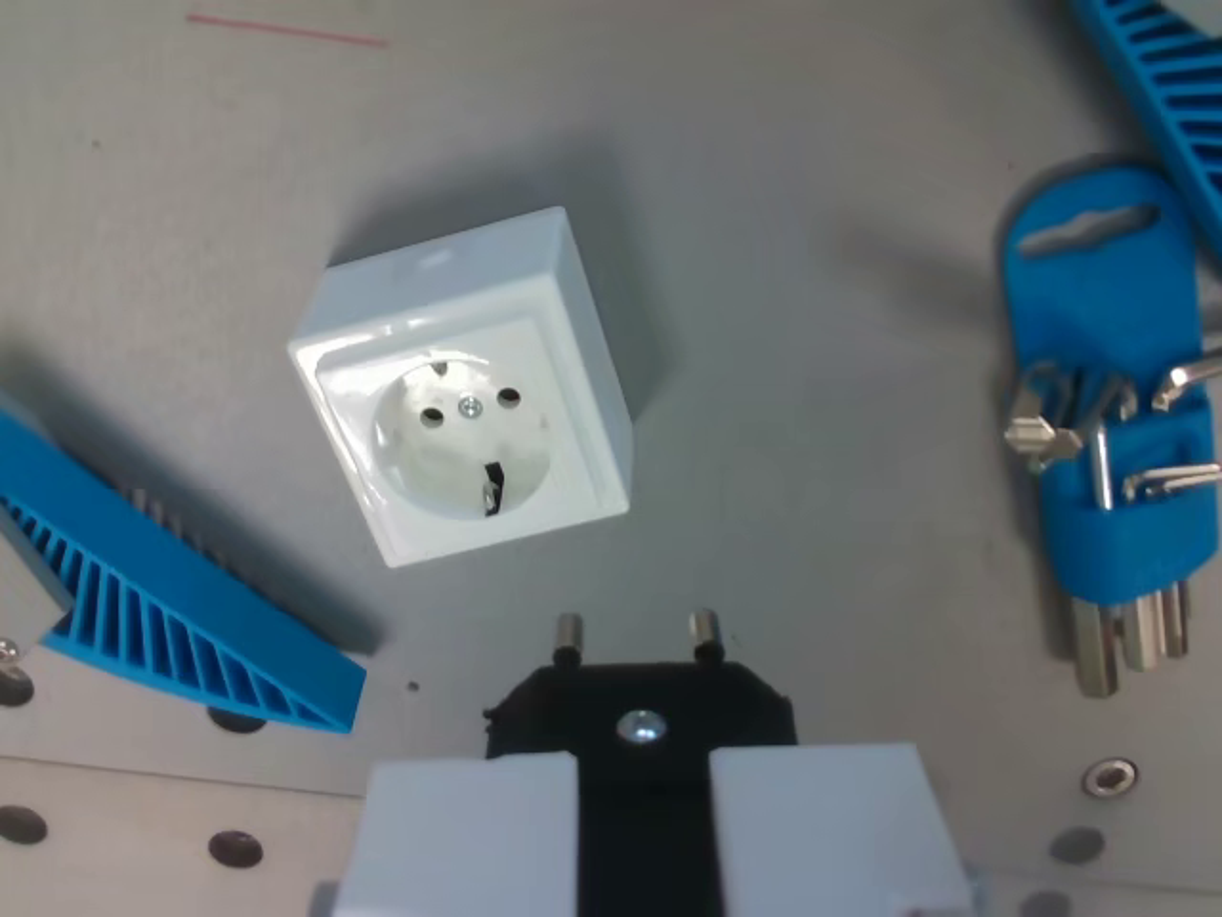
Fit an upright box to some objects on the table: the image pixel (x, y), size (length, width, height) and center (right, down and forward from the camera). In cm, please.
- white power socket: [464, 388], [6.2, 6.0, 5.2], [-3.1, -1.9, 27.8] cm

